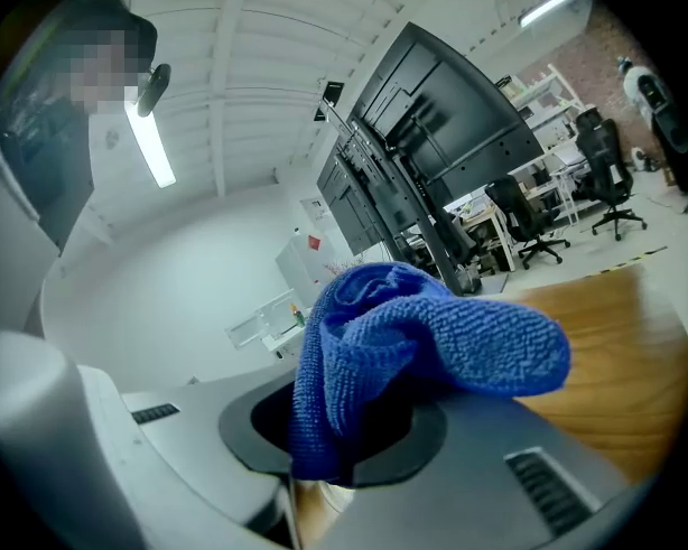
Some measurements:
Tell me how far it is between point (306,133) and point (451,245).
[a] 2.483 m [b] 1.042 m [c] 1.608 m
a
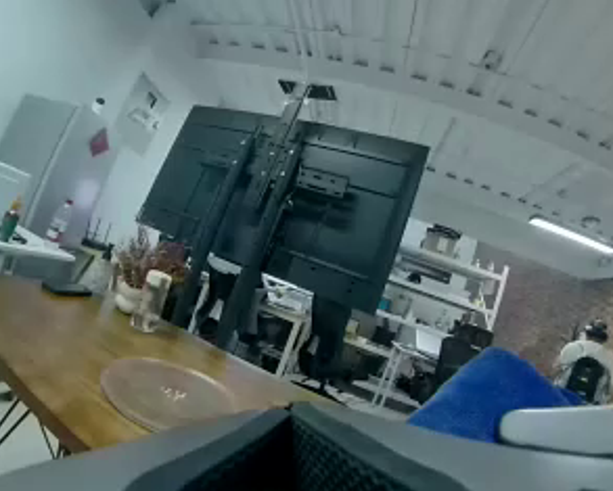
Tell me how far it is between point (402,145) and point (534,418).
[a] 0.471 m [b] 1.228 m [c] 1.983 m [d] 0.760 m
b
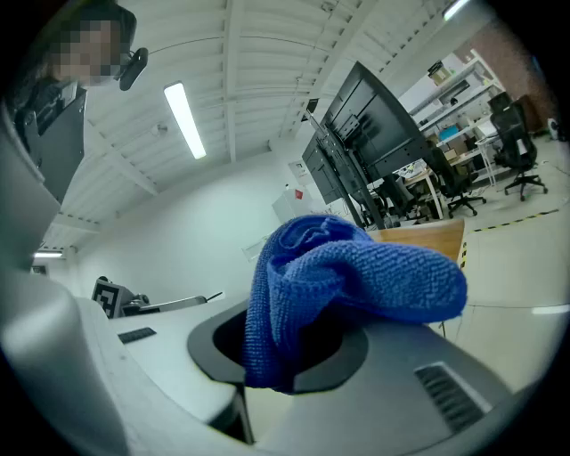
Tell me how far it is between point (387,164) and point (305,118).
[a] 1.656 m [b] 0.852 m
b
